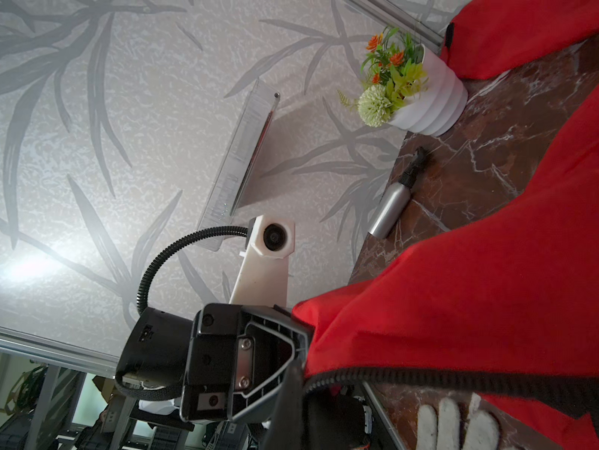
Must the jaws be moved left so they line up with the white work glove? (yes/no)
No.
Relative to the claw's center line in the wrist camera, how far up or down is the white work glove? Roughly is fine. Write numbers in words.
Down twenty-four centimetres.
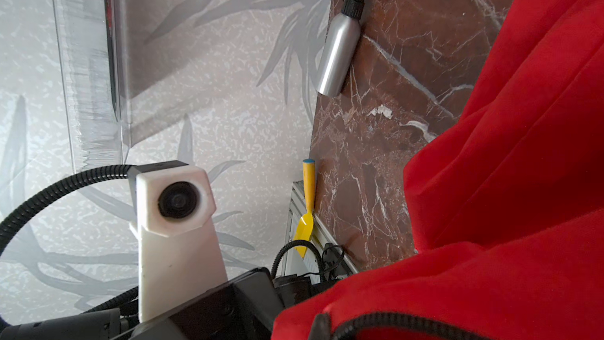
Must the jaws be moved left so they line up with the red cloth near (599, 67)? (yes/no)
No.
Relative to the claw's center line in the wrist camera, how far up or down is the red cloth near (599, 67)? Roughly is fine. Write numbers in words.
Up seven centimetres.
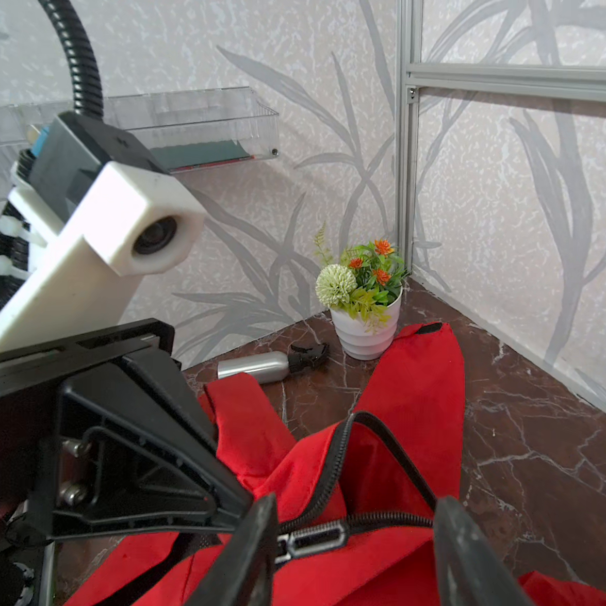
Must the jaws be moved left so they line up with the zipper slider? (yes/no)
Yes.
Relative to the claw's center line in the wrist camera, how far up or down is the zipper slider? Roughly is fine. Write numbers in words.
Down four centimetres.
